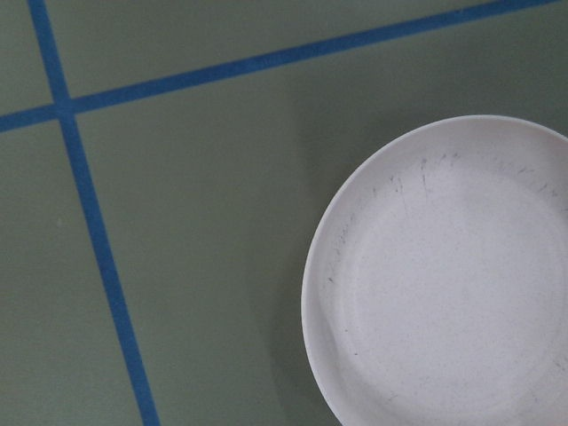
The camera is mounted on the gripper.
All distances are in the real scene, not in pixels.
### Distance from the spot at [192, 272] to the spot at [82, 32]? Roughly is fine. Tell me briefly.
Best guess: 16 cm.

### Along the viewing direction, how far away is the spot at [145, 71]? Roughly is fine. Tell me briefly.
The camera is 26 cm from the spot at [145, 71].

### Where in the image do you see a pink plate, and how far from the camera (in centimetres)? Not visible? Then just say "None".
[453, 284], 27 cm

